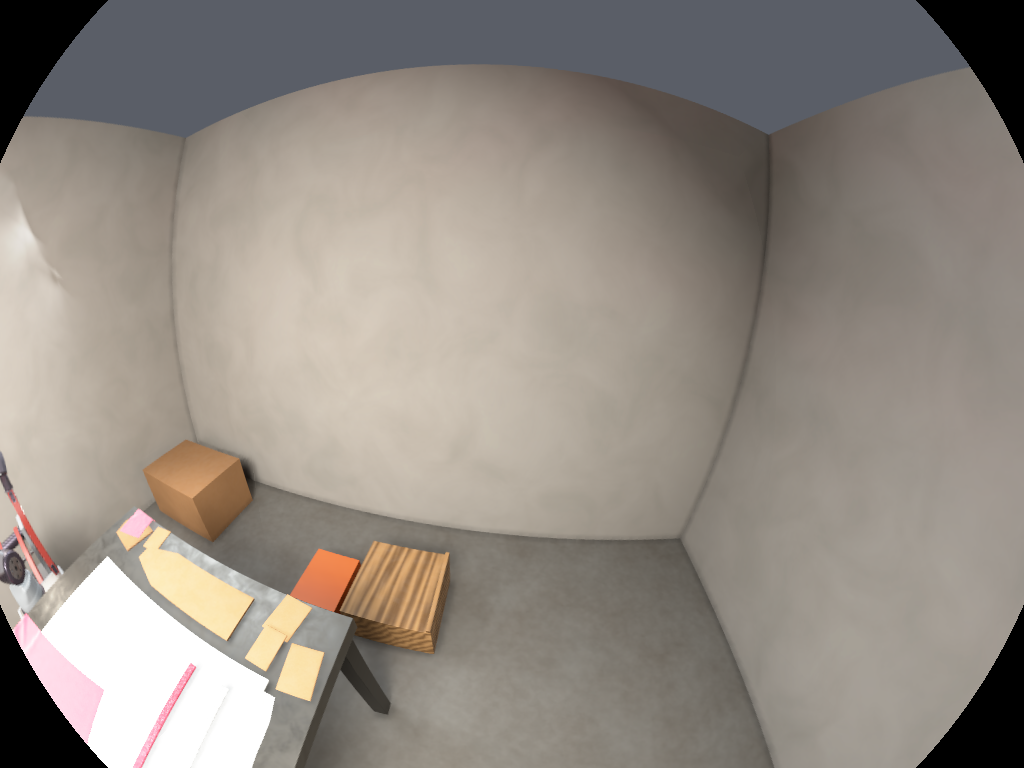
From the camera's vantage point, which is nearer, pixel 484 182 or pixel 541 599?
pixel 484 182

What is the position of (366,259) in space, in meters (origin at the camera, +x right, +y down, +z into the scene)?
(-0.703, -0.602, 1.444)

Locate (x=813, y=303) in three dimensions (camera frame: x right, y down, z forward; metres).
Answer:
(1.309, -0.350, 1.014)

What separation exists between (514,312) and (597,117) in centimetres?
104.4

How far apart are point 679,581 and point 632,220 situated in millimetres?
1988

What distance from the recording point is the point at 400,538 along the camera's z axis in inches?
70.55

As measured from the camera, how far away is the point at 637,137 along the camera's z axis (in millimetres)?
1205

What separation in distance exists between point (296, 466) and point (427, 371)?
3.964ft

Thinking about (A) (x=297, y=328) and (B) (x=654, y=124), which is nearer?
(B) (x=654, y=124)

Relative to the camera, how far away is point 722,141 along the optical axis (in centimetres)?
115.9

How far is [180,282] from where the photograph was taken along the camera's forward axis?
1465 mm

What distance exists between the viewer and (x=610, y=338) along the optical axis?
153.5 centimetres

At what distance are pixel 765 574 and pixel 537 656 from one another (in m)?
1.12

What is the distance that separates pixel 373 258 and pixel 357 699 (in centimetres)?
197.3

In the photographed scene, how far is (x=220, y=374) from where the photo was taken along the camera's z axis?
5.503 feet

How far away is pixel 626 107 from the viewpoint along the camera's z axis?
1152 mm

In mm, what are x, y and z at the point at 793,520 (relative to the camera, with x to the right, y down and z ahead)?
(1210, 587, 1001)

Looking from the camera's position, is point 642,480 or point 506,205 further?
point 642,480

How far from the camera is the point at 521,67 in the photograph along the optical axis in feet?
3.61

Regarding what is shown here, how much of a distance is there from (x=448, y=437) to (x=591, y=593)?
1159 mm

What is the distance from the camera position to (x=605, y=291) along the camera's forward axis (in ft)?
4.80
